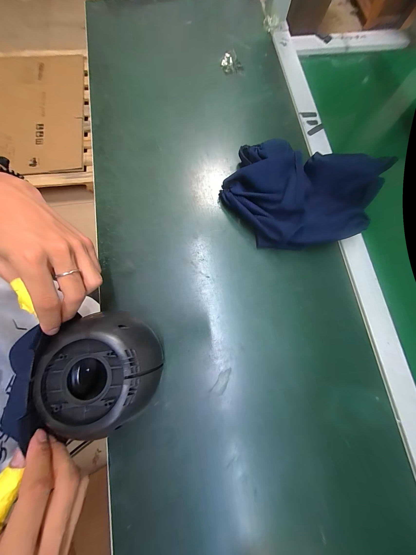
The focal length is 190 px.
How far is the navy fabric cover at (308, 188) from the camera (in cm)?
30.2
